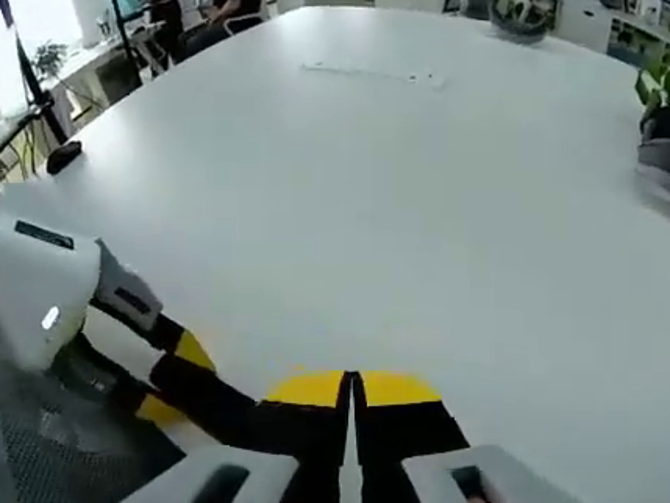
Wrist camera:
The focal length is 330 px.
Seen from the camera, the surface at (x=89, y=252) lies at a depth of 11.8 centimetres.
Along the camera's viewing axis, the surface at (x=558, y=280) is 24.5 centimetres out.
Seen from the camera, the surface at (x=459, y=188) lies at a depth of 32.8 centimetres.
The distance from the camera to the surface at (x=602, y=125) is 37.7 centimetres.
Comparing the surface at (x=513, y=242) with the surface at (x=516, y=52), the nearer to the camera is the surface at (x=513, y=242).
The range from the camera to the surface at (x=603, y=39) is 140.2 centimetres.
